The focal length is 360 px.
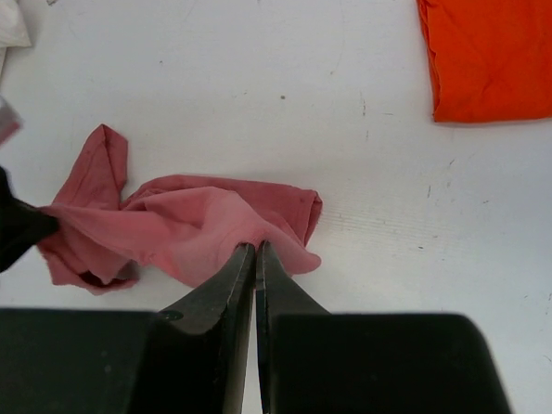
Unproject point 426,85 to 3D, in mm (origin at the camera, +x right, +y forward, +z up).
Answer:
(192, 464, 155)

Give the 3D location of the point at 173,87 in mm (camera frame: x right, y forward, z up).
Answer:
(-154, 547, 180)

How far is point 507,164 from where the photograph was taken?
0.428 m

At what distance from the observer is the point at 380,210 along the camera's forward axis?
0.453 meters

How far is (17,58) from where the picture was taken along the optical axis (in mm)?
628

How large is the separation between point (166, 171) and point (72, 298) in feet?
0.772

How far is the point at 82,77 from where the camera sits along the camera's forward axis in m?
0.589

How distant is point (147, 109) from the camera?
552mm

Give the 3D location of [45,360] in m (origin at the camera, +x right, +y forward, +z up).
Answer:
(-0.020, 0.031, -0.014)

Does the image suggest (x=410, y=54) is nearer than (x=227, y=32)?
Yes

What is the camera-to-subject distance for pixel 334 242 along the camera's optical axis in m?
0.460

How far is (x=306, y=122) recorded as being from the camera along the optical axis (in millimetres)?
491

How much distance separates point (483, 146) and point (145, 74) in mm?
490

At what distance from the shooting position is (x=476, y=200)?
430 mm

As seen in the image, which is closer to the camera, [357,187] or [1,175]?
[1,175]

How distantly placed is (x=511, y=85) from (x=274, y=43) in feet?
1.011

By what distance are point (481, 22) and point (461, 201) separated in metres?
0.217

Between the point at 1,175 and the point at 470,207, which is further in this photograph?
the point at 470,207

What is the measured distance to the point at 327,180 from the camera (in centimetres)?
47.4

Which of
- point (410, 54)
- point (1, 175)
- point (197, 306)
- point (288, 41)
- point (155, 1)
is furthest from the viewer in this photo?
point (155, 1)

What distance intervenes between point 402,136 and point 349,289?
0.202m

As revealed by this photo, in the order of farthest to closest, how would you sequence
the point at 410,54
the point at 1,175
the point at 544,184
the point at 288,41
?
the point at 288,41
the point at 410,54
the point at 544,184
the point at 1,175

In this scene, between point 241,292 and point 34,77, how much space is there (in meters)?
0.701
